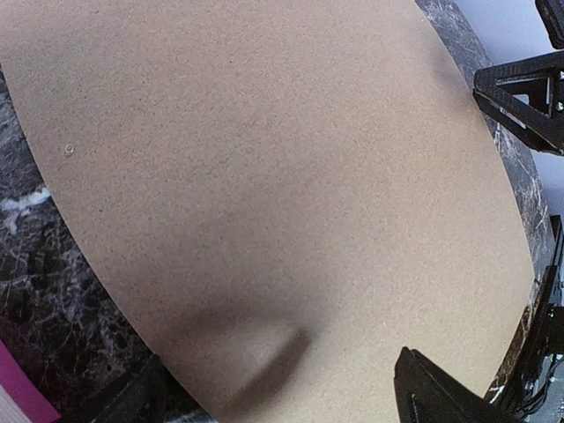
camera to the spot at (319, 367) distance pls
around 12.1 cm

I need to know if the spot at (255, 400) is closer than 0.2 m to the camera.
yes

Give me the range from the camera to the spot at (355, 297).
around 13.4 cm

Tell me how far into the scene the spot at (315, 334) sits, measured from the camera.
around 12.2 cm

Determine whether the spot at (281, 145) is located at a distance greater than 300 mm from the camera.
no

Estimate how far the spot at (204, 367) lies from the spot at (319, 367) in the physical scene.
around 5.1 cm

